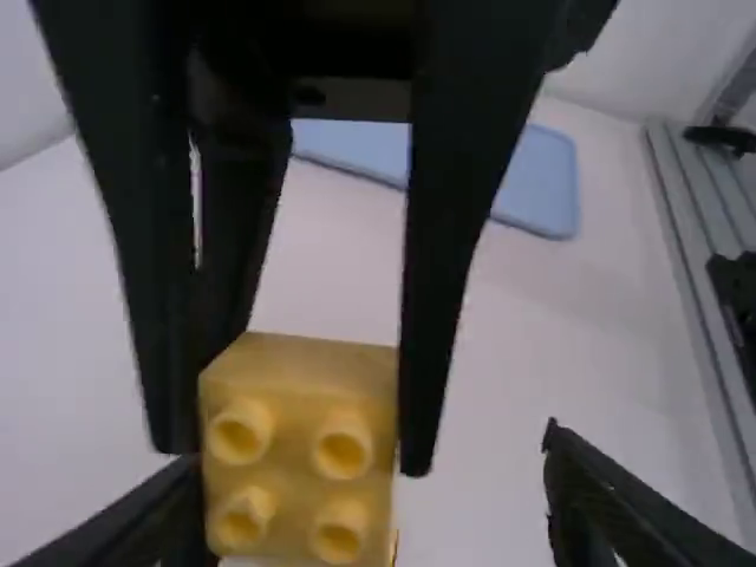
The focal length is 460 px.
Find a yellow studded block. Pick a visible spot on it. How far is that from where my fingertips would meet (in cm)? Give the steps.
Where the fingertips would meet: pixel (390, 455), depth ≈ 9.5 cm
Yellow studded block: pixel (298, 410), depth ≈ 7.1 cm
Forward = object depth − fingertip depth = 7.1 − 9.5 = -2.4 cm
Right of the fingertips ≈ -1.4 cm
Down from the fingertips ≈ -1.6 cm
Distance = √(forward² + right² + down²) = √((-2.4)² + (-1.4)² + (-1.6)²) = 3.2 cm
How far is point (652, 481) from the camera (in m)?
0.331
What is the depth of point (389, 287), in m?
0.419
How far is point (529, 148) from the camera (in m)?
0.655
